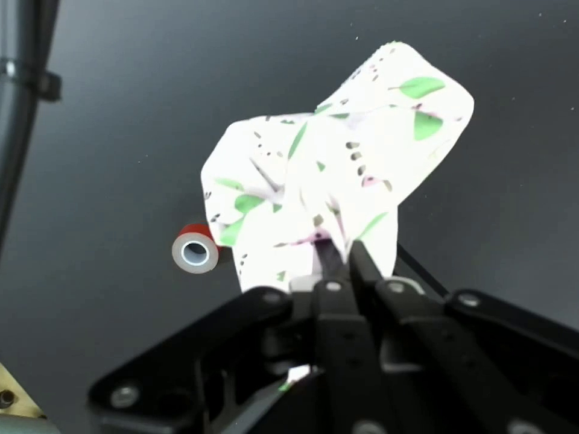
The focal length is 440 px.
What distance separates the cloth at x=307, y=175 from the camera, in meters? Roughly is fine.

Close to 0.18 meters.

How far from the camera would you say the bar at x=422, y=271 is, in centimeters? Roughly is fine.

Roughly 52 centimeters.

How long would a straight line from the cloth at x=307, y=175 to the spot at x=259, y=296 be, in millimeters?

Around 72 millimeters.

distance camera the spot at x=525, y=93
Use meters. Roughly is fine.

0.44 meters from the camera.

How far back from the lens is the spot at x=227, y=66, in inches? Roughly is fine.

17 inches.

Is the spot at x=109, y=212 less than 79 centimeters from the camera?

yep

